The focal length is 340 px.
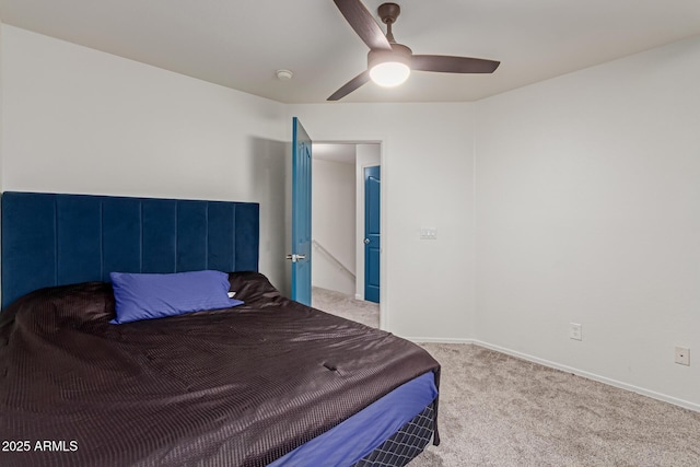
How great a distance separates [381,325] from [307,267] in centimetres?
96

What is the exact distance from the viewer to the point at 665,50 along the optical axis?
2.28 meters

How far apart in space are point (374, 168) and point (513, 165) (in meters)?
2.19

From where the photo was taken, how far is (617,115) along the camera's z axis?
2.49 meters

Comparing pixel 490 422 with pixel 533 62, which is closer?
pixel 490 422

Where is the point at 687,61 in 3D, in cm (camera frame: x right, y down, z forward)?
(217, -110, 220)

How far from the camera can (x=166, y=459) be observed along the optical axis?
0.89m

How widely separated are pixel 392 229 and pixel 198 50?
2.20 m

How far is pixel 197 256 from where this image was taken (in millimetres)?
2676

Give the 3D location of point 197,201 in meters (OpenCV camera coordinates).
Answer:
(-1.21, -0.25, 2.71)

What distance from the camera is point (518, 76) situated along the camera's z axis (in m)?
2.75

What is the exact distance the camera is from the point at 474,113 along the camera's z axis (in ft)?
11.0

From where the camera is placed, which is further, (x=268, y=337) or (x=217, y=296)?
(x=217, y=296)

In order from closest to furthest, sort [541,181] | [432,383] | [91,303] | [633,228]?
[432,383]
[91,303]
[633,228]
[541,181]

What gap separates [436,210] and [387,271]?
79 cm

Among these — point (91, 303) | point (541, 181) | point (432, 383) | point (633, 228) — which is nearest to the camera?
point (432, 383)

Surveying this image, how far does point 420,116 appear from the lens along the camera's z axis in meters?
3.39

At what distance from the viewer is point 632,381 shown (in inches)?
96.1

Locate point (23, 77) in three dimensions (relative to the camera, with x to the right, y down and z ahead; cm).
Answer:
(-200, -96, 209)

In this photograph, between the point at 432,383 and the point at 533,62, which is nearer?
the point at 432,383

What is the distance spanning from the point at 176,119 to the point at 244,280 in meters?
1.39

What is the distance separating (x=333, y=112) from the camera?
343cm

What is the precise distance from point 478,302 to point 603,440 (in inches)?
61.6
